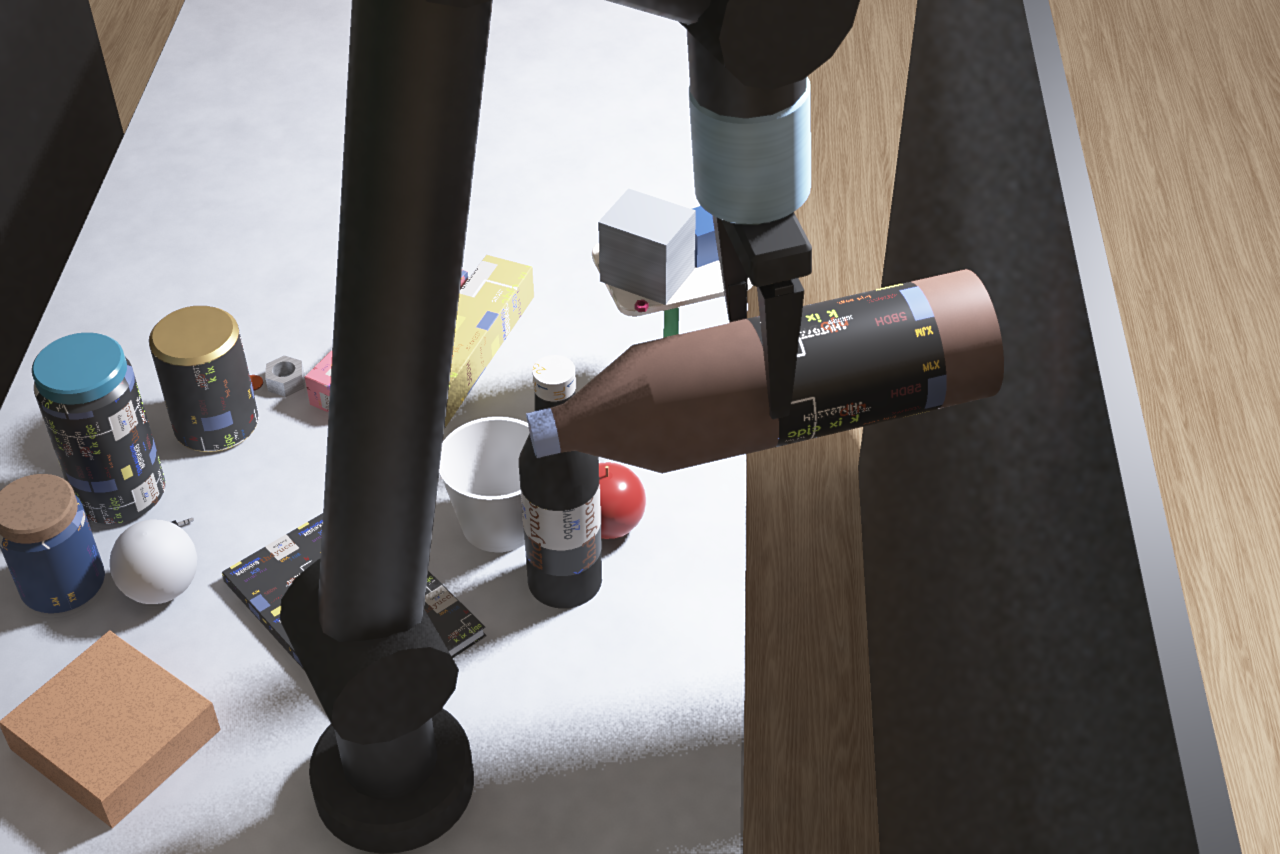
### distance from camera to the nut at (284, 369)? Round it.
Estimated at 5 feet.

### Report the depth value at the cup at (486, 472). Round it.
I'd say 5 feet.

### At what distance from the camera does the bottle at (833, 387) appear? Round it.
Close to 4 feet.

### Give the depth of the spot at pixel (756, 334) relative to the camera. Round it.
4 feet from the camera.

### Which is farther from the spot the photo was taken from, the spot at pixel (267, 732) or the spot at pixel (969, 443)?
the spot at pixel (969, 443)

